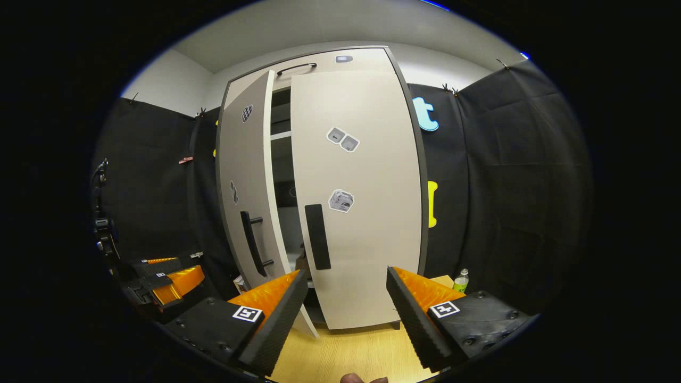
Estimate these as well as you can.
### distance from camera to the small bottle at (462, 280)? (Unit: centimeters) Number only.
49.5

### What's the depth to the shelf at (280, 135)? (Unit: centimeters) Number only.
37.6

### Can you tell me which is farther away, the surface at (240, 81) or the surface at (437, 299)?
surface at (240, 81)

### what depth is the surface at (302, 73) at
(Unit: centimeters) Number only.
33.3

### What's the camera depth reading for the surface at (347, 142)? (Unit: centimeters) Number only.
32.8

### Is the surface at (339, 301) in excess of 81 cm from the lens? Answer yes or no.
No.

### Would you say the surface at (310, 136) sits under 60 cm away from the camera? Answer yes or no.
Yes.

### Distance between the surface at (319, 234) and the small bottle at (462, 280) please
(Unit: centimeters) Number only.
65.1

